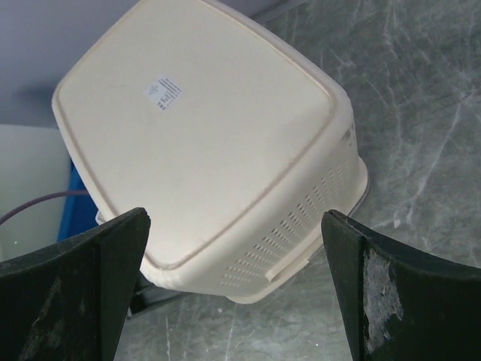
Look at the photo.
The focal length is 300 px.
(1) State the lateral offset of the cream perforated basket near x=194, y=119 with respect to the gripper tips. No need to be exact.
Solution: left 5 cm
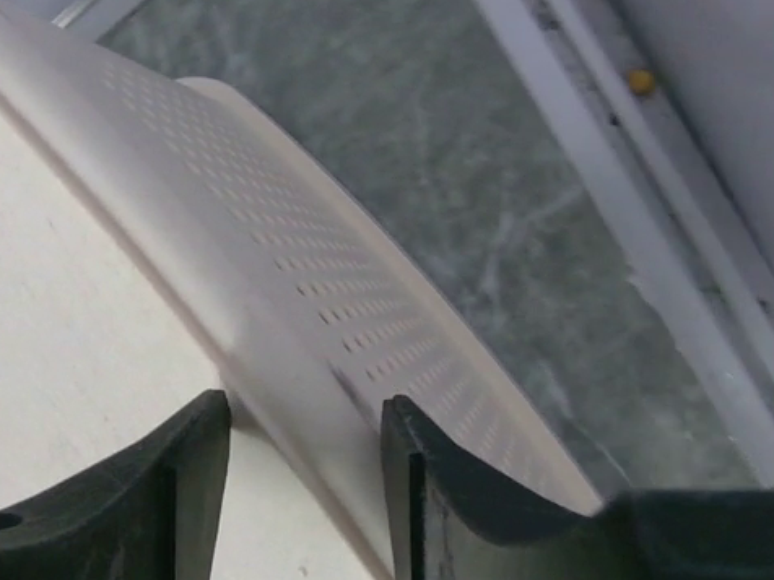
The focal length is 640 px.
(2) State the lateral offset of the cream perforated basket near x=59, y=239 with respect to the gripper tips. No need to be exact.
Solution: left 6 cm
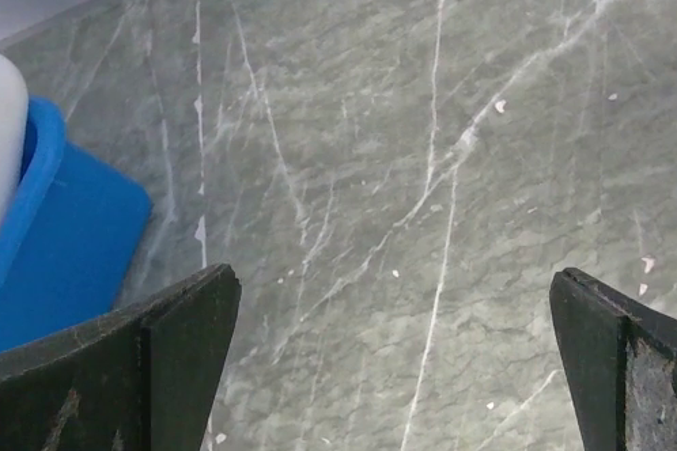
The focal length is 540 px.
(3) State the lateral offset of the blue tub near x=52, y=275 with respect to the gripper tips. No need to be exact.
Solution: left 26 cm
